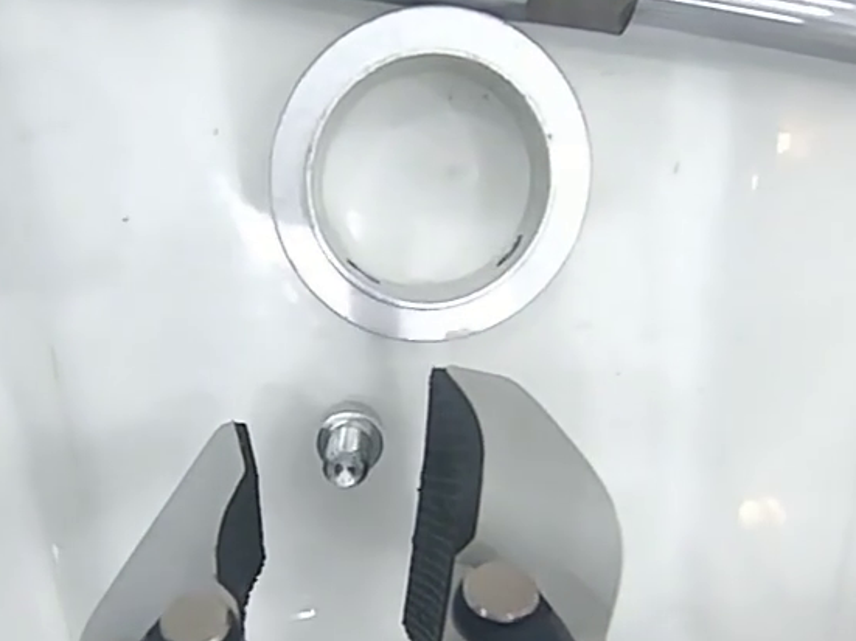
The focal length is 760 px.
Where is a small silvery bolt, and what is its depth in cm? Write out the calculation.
Location: (353, 435)
Endpoints: (350, 404), (350, 488)
Apparent size = 488 - 404 = 84 px
Real size ~ 1.7 cm
Distance = focal length * real size / apparent size = 760 * 1.7 / 84 = 15.4 cm
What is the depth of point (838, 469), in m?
0.15
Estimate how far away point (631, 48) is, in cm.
12.6
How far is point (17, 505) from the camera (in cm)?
15.8
